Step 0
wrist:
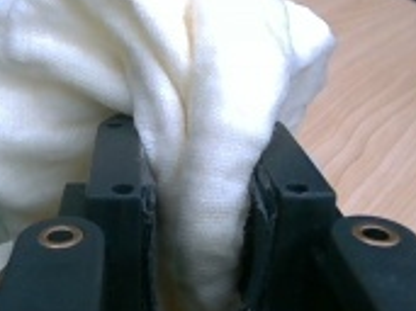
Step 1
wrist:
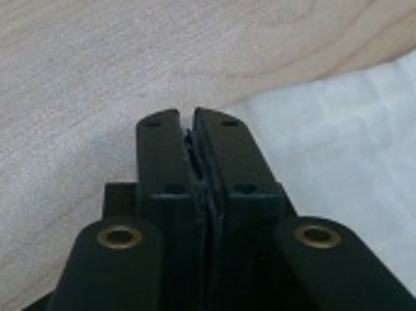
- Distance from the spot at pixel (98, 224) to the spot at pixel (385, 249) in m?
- 0.067 metres
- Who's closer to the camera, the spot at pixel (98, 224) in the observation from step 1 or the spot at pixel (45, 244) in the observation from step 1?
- the spot at pixel (98, 224) in the observation from step 1
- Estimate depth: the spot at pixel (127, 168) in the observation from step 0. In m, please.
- 0.086 metres
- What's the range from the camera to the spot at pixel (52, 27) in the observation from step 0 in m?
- 0.103 metres
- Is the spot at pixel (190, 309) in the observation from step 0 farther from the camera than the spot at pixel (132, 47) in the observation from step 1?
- no
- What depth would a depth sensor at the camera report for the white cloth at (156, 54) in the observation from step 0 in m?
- 0.097 metres
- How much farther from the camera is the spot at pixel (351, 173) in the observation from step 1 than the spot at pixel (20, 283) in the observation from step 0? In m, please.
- 0.059 metres
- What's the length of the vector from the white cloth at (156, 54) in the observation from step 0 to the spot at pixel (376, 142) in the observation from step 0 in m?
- 0.392 metres
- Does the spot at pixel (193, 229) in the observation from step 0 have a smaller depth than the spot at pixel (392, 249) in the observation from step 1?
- yes
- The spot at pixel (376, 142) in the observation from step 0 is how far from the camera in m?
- 0.460 metres
